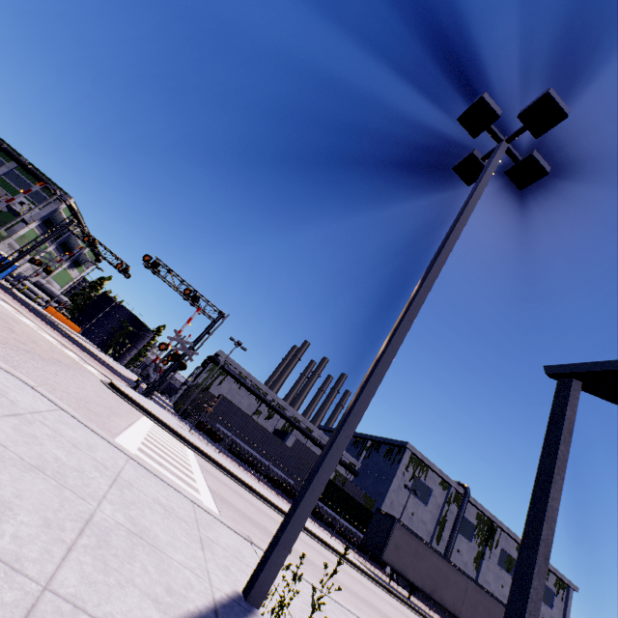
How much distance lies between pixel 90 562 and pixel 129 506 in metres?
1.36

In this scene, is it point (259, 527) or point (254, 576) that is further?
point (259, 527)

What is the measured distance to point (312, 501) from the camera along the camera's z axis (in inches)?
139

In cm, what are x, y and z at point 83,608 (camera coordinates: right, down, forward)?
(-117, 156, 161)

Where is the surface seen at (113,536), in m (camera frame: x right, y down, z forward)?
(-1.55, 1.80, 2.44)

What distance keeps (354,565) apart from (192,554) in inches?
765

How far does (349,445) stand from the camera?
6016cm

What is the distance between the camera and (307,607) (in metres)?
4.17

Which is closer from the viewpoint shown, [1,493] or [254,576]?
[1,493]

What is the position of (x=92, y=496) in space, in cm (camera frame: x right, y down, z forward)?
(-197, 170, 280)

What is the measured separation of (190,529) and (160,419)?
13.1 m

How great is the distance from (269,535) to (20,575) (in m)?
9.08

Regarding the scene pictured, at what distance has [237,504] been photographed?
32.4ft

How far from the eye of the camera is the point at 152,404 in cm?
2131

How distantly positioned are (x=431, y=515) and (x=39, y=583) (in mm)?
56710

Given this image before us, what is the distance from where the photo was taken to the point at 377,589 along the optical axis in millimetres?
16109

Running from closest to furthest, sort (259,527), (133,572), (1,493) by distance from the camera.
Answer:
(1,493) → (133,572) → (259,527)

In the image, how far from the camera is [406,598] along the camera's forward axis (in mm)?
20891

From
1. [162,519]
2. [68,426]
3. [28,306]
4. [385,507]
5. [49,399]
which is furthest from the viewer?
[385,507]

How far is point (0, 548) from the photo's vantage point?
5.20 feet

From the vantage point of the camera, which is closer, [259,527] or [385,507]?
[259,527]

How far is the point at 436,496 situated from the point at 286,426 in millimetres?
25312

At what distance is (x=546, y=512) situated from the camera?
4.54m
